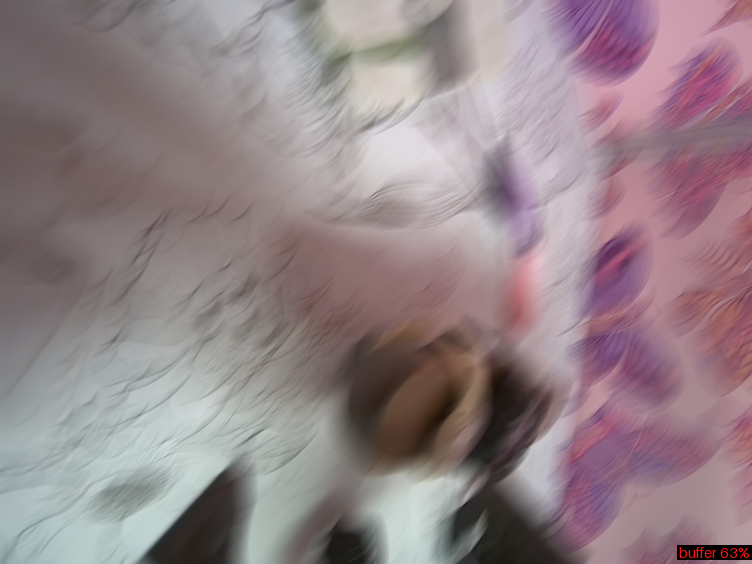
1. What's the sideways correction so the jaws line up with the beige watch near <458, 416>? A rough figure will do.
right by 0.04 meters
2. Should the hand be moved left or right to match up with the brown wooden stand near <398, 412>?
right
